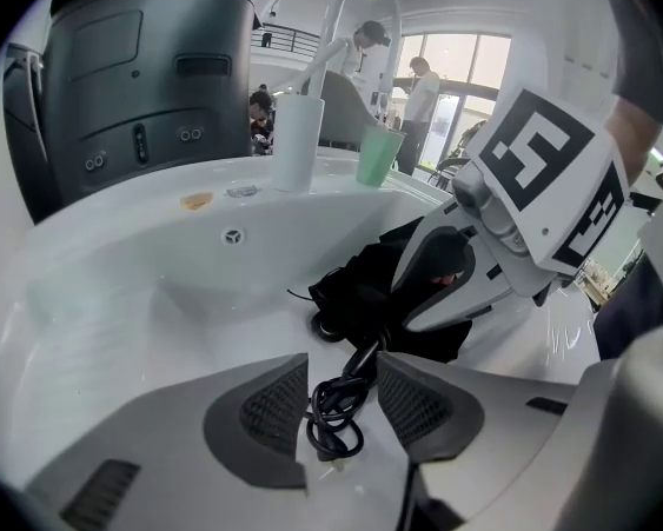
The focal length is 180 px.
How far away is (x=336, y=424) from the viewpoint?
0.477ft

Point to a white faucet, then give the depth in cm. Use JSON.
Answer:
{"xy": [296, 140], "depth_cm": 17.5}

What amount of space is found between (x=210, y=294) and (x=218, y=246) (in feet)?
0.199

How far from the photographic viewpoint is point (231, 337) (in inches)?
7.98

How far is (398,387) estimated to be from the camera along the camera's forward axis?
73 millimetres

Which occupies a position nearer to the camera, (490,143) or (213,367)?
(490,143)

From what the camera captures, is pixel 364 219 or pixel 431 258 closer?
pixel 431 258

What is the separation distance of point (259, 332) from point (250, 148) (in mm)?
503

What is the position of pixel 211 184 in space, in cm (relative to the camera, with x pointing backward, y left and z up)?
(-19.8, 15.7, 10.5)

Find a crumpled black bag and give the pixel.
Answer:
(356,298)

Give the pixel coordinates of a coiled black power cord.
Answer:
(336, 417)

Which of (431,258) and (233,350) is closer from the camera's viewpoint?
(431,258)

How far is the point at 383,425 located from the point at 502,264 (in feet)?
0.641

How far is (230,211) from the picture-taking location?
171 mm

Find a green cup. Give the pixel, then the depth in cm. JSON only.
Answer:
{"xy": [378, 156], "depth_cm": 25.1}

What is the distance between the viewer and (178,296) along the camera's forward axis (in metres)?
0.166

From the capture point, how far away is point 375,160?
25.7cm

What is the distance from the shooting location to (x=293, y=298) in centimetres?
26.9

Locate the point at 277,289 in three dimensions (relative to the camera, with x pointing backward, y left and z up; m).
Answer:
(-0.251, 0.078, -0.034)

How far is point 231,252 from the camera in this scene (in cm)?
19.0

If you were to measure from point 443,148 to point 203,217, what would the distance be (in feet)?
14.835

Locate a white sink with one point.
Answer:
[145,258]
